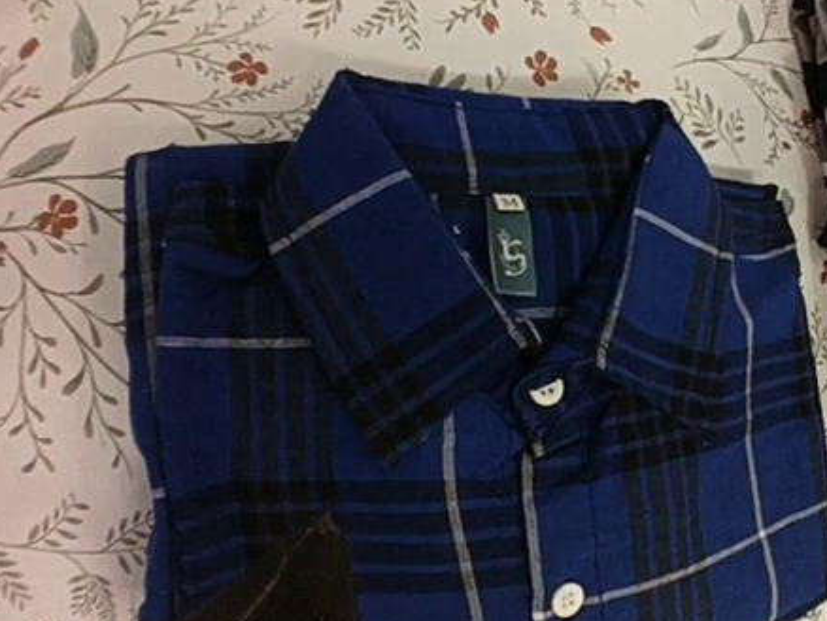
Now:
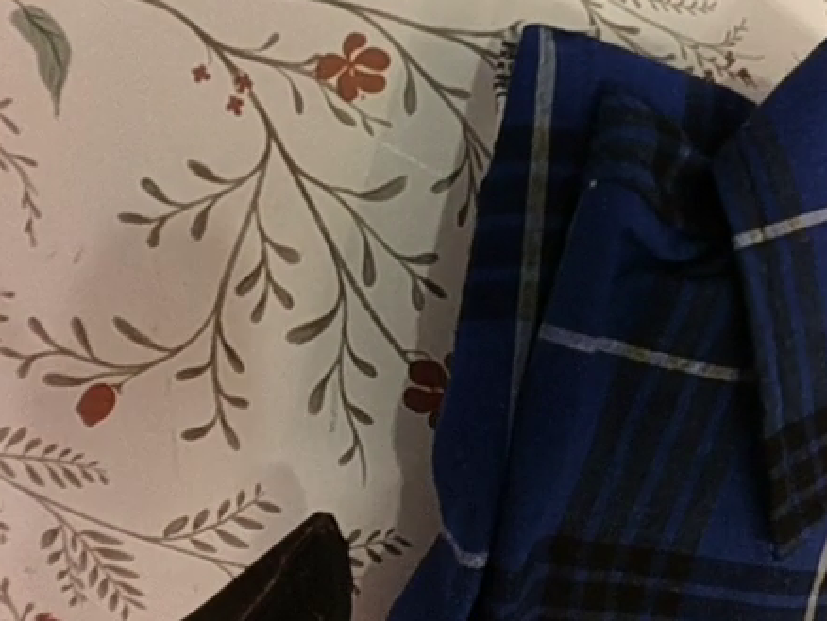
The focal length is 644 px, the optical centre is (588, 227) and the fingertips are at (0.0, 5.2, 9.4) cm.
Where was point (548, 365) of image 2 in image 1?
[167, 362]
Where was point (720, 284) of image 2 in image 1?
[275, 281]
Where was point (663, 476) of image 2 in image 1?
[289, 425]
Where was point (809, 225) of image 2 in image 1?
[322, 222]
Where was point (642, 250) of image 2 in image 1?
[210, 275]
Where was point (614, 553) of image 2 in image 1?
[279, 488]
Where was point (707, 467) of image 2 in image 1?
[316, 412]
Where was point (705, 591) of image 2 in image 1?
[355, 507]
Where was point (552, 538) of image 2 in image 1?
[232, 483]
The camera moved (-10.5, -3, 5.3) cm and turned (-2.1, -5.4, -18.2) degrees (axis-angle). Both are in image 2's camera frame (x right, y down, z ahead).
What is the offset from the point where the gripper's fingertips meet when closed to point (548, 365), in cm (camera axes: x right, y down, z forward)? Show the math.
Match in image 1: (167, 362)
Lens distortion: too large to triangulate
Estimated depth ≈ 11.3 cm
Right of the camera = (x − centre x) × depth ÷ focal length = (548 − 588) × 11.3 ÷ 644 = -0.7 cm
Down from the camera = (y − centre y) × depth ÷ focal length = (365 − 227) × 11.3 ÷ 644 = 2.4 cm
From the fingertips = (right, down, depth) − fingertips = (-0.7, 2.4, 11.3) − (0.0, 5.2, 9.4) = (-0.7, -2.8, 1.9) cm
If I closed now, would that point be between the fingertips? no
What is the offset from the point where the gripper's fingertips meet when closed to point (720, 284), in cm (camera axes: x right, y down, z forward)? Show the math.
Match in image 1: (275, 281)
Lens distortion: too large to triangulate
Estimated depth ≈ 13.2 cm
Right of the camera = (x − centre x) × depth ÷ focal length = (720 − 588) × 13.2 ÷ 644 = 2.7 cm
Down from the camera = (y − centre y) × depth ÷ focal length = (284 − 227) × 13.2 ÷ 644 = 1.2 cm
From the fingertips = (right, down, depth) − fingertips = (2.7, 1.2, 13.2) − (0.0, 5.2, 9.4) = (2.7, -4.0, 3.8) cm
If I closed now, would that point be between the fingertips? no
